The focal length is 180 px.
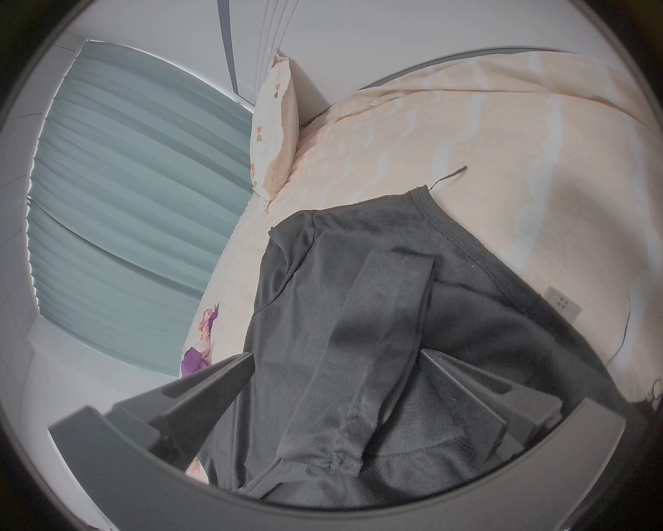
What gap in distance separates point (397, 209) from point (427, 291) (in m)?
0.062

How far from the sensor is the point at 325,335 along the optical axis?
0.453ft

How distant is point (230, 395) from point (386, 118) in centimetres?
34.7

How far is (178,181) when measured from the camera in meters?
1.000

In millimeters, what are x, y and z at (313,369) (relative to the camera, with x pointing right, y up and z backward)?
(-14, -84, -133)

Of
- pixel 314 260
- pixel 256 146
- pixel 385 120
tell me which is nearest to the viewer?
pixel 314 260

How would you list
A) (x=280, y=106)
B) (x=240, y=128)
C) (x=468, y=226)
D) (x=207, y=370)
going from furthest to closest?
1. (x=240, y=128)
2. (x=280, y=106)
3. (x=468, y=226)
4. (x=207, y=370)

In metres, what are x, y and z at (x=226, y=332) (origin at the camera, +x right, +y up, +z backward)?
(-0.242, -0.154, -0.362)

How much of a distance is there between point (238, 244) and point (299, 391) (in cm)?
63.3

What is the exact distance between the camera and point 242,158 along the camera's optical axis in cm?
116.0

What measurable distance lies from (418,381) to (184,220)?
5.472 ft

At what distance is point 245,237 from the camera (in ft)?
1.871

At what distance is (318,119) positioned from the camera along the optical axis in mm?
476

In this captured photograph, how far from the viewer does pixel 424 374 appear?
7.5 centimetres

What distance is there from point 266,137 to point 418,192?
47.1 centimetres

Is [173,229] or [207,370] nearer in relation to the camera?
[207,370]

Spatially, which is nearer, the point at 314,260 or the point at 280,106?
the point at 314,260

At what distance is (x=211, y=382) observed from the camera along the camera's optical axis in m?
0.055

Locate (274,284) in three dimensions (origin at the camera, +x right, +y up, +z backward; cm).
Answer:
(-7.4, -2.4, -22.6)

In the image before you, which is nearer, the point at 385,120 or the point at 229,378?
the point at 229,378

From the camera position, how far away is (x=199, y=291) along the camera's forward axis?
4.772 ft

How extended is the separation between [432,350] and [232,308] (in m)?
0.419

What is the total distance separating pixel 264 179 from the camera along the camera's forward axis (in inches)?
16.97
